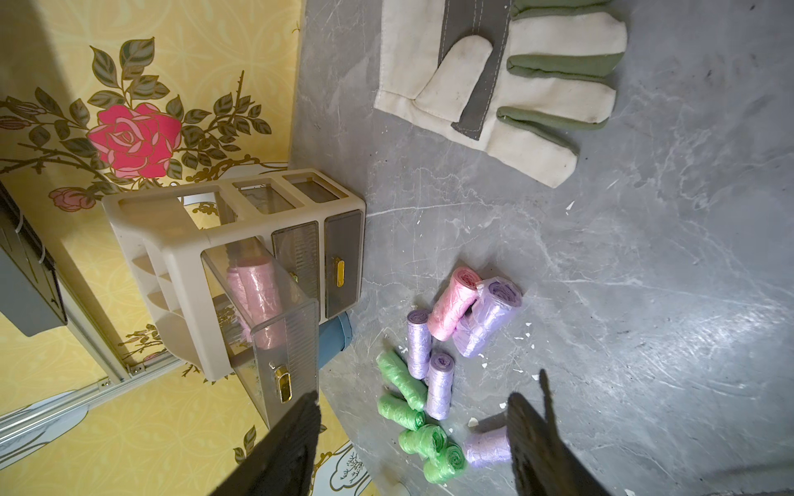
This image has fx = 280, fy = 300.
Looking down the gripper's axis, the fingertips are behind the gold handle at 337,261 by 32.8 cm.
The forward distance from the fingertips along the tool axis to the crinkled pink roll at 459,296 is 20.5 cm.
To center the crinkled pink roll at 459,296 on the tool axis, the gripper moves 6.0 cm right and 10.3 cm down.
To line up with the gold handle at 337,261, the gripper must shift left.
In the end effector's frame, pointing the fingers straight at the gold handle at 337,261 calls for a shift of 11.2 cm left and 12.7 cm down.
